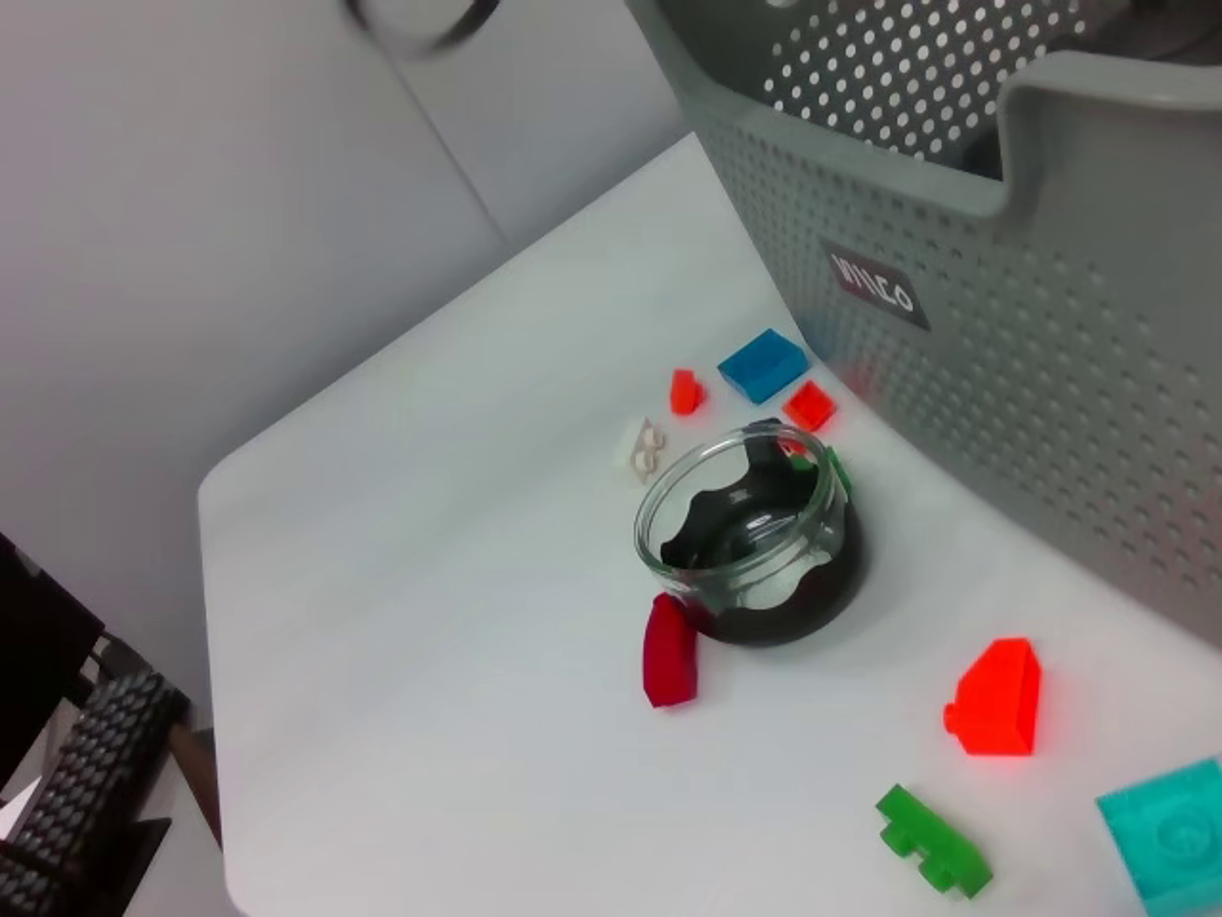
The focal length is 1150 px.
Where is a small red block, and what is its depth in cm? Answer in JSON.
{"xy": [812, 405], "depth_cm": 49.3}
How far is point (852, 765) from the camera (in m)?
0.36
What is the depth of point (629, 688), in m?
0.44
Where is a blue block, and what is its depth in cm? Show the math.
Position in the image: (770, 362)
Endpoints: (735, 387), (796, 344)
Size in the image = sqrt((796 - 735)^2 + (387 - 344)^2) = 75 px
True size: about 3.4 cm
Depth = focal length * true size / size in the image = 1150 * 3.4 / 75 = 52.1 cm
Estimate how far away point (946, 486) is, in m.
0.43
